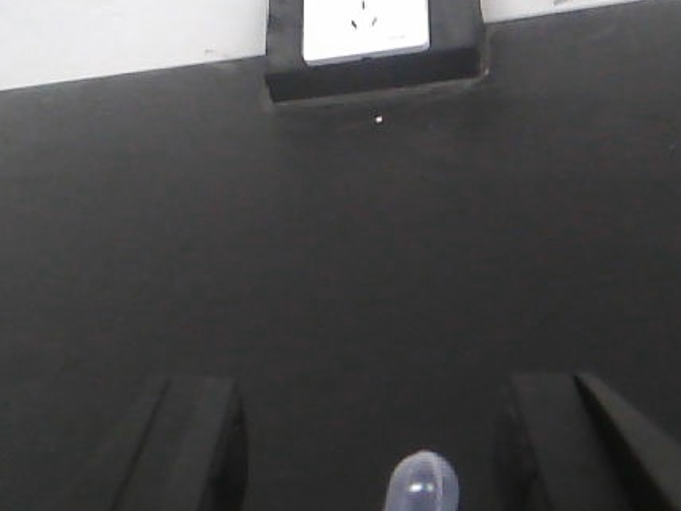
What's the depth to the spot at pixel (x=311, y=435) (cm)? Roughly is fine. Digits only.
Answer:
31
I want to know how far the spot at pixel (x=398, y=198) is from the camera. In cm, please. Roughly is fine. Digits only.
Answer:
43
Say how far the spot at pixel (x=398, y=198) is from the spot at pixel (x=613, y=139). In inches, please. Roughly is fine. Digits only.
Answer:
5
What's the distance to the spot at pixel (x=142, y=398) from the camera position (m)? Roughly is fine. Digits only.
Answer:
0.11
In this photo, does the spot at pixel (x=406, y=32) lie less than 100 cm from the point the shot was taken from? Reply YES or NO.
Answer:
YES
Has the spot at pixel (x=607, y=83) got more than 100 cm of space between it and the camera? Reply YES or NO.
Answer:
NO
